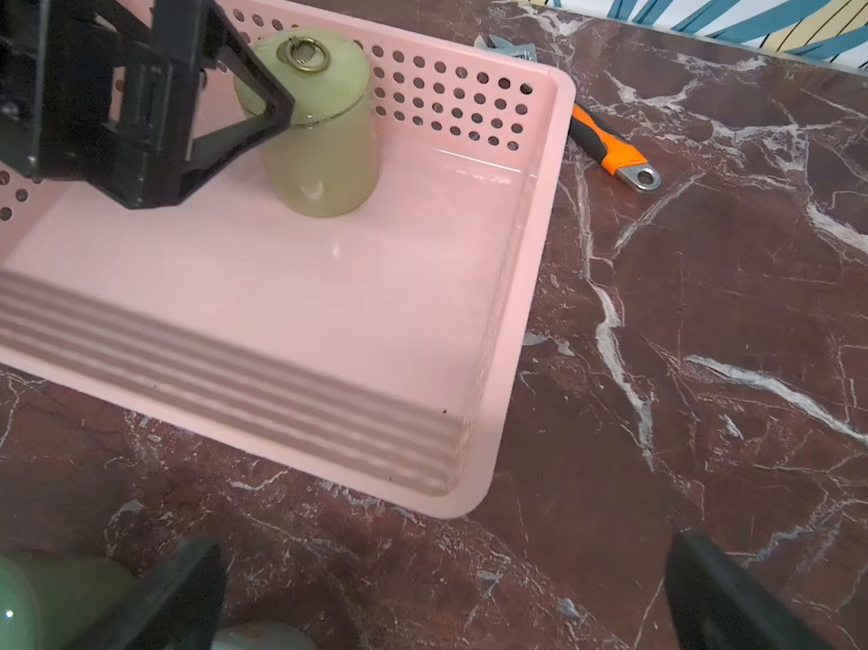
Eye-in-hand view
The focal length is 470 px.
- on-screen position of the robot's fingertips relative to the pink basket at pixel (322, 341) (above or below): Below
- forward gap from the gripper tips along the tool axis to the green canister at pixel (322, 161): 23 centimetres
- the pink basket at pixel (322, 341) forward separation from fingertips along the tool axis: 19 centimetres
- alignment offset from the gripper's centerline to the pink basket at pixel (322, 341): Left by 8 centimetres; down by 7 centimetres
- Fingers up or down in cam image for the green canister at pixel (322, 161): Up
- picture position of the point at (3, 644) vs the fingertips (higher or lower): Lower
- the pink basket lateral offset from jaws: Left by 8 centimetres
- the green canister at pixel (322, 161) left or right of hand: Left
